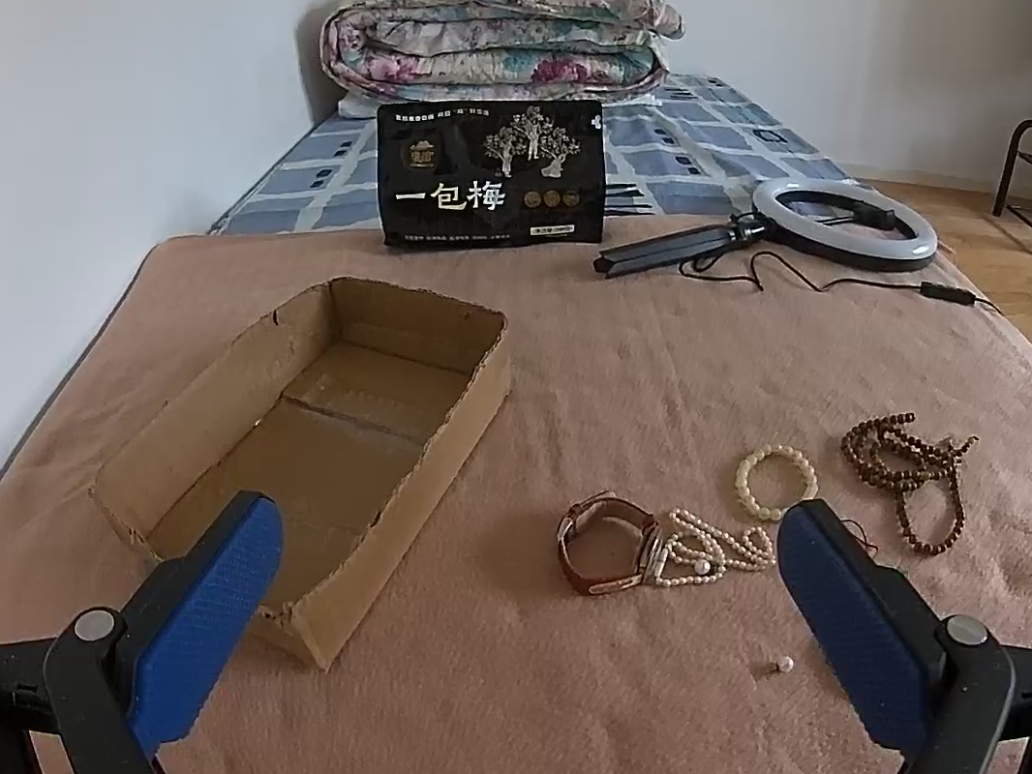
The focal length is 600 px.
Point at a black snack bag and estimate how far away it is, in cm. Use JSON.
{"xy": [493, 175], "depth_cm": 60.1}
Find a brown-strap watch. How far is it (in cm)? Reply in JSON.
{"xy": [604, 556], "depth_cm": 31.8}
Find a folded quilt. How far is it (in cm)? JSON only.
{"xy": [495, 35], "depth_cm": 111.1}
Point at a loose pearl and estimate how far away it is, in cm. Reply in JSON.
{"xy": [782, 667], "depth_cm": 25.0}
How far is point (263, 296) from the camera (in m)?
0.55
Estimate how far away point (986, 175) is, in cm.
175.1
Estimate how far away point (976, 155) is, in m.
1.71
